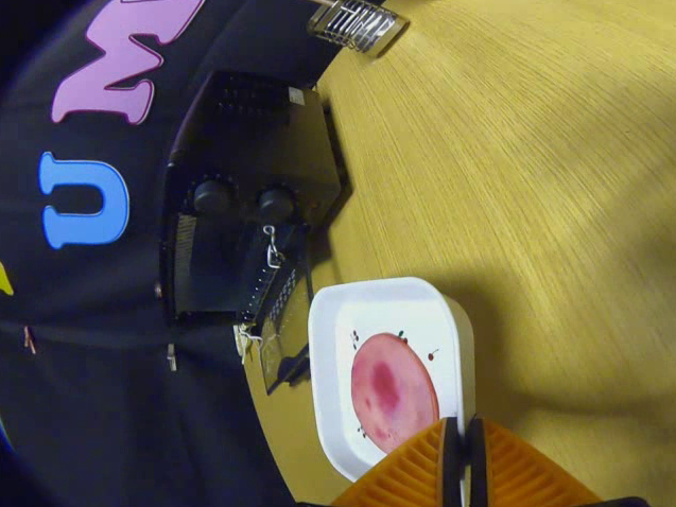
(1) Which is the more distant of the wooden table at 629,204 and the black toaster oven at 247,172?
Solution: Looks like the black toaster oven.
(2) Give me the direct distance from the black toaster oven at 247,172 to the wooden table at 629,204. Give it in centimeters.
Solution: About 31.5 cm, straight-line.
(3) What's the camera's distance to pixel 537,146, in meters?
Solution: Maybe 0.194 m.
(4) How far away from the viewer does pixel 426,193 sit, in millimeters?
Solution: I'd estimate 283 mm.
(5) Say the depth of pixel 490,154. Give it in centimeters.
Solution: That's 22.7 cm.
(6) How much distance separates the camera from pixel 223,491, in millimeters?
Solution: It's 816 mm away.
